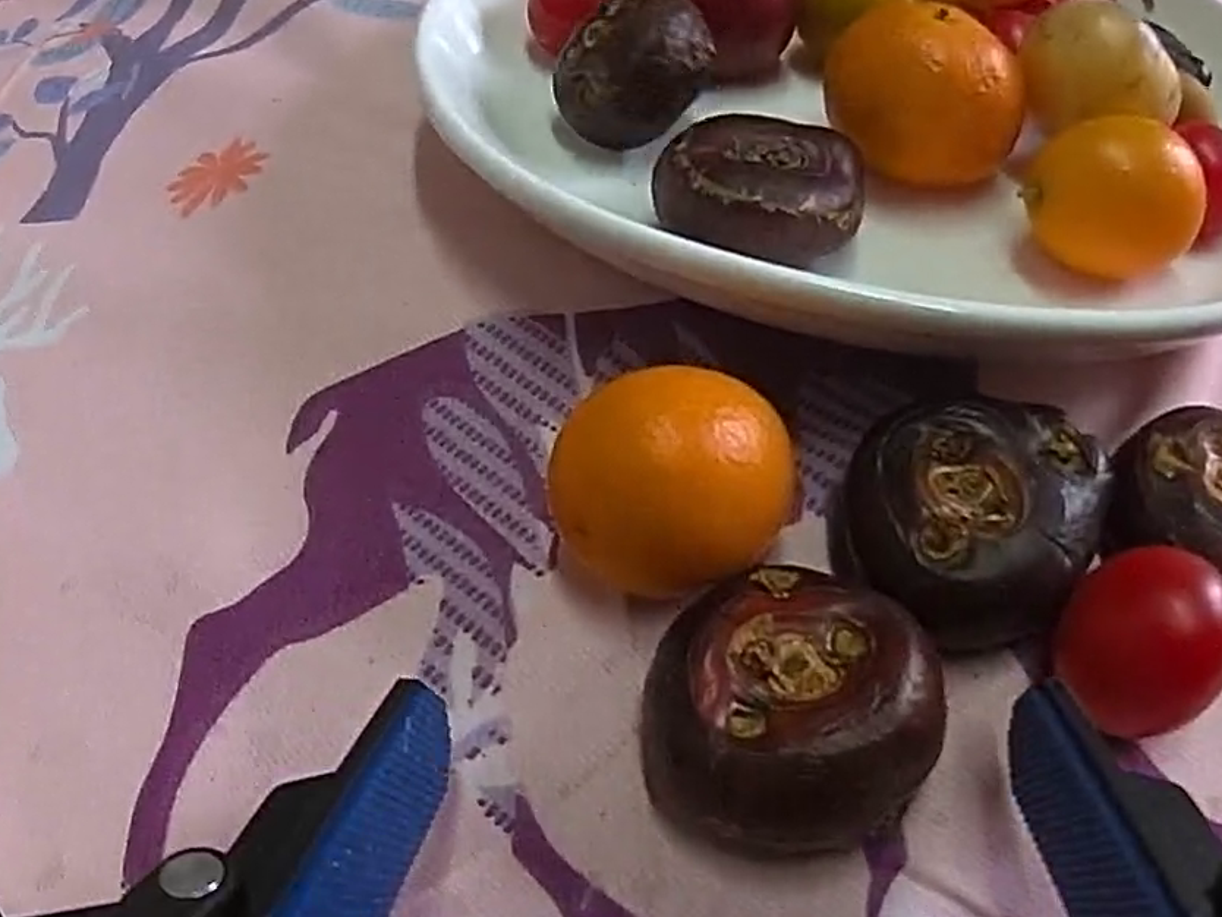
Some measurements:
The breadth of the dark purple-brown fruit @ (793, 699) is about 1.6 in.
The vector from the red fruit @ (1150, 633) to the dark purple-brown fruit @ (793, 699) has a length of 2.0 in.
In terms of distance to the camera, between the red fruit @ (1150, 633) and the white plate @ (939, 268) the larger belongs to the white plate.
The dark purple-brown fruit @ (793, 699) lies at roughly 4.5 in from the camera.
